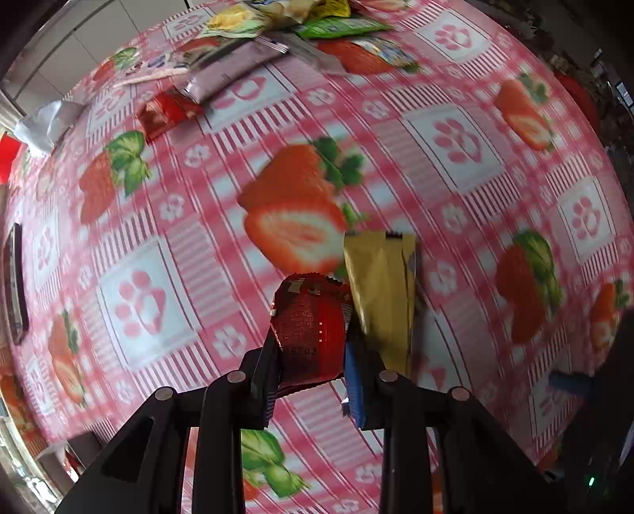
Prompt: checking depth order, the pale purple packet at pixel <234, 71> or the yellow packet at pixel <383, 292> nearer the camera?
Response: The yellow packet.

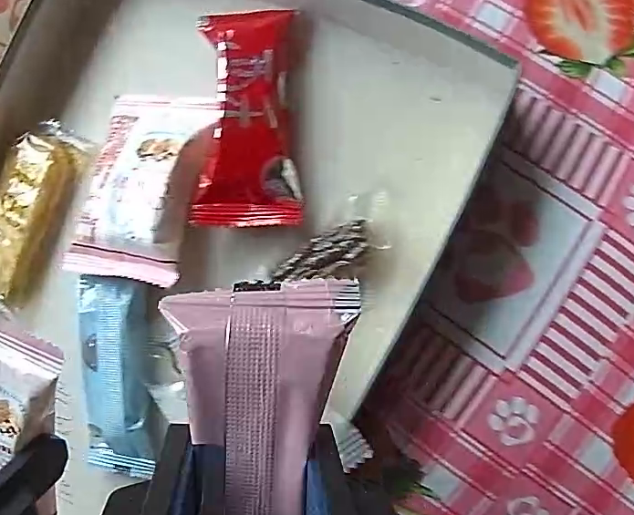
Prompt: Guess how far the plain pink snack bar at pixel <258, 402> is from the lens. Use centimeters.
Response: 9.9 cm.

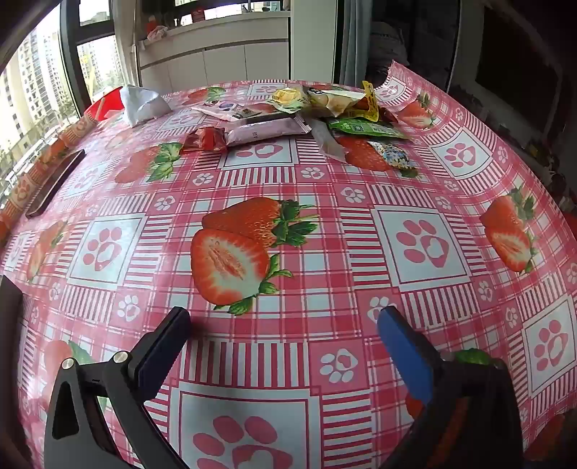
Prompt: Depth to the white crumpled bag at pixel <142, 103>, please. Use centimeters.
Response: 30.3 cm.

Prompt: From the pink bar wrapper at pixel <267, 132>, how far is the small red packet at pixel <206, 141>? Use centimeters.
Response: 7.0 cm.

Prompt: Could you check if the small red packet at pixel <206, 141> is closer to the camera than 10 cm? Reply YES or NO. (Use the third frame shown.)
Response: NO.

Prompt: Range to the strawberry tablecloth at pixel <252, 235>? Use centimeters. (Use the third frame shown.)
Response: 15.8 cm.

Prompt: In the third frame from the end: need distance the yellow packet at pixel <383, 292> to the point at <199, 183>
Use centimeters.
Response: 13.6 cm.

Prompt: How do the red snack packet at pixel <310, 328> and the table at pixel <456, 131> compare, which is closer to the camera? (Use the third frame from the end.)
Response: The red snack packet.

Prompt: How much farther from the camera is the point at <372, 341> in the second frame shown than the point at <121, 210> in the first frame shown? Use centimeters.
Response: 8.2 cm.

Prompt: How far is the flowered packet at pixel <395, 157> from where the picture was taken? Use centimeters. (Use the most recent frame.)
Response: 20.8 cm.

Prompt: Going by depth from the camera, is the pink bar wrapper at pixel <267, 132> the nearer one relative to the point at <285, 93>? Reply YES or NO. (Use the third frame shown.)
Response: YES.

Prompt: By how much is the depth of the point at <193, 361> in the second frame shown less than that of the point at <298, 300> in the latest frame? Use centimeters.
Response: 3.1 cm.

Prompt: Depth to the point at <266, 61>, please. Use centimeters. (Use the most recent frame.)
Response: 110.5 cm.

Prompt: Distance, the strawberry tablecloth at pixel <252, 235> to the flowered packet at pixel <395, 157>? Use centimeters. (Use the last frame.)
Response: 17.7 cm.

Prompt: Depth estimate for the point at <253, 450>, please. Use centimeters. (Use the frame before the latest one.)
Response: 10.0 cm.

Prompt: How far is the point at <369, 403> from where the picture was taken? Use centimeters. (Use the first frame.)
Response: 6.6 cm.

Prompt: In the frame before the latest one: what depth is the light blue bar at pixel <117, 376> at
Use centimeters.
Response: 23.5 cm.

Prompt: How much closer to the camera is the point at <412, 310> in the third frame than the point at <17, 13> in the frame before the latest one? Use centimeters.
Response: 11.9 cm.

